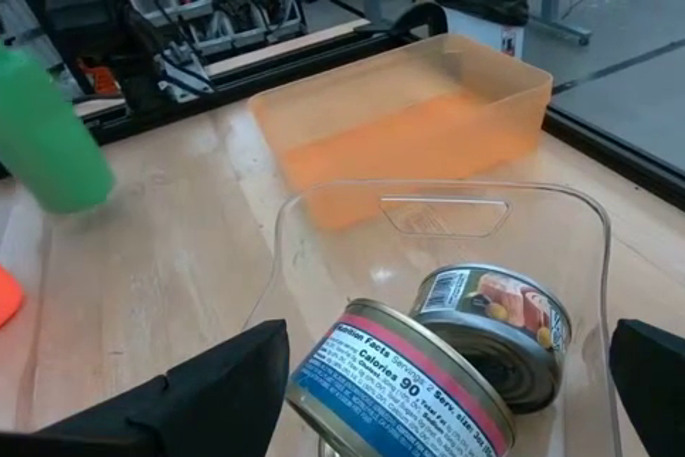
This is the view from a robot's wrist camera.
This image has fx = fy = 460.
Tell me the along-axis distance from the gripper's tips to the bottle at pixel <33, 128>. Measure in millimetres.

303 millimetres

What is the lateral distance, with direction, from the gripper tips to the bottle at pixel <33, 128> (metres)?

left: 0.328 metres

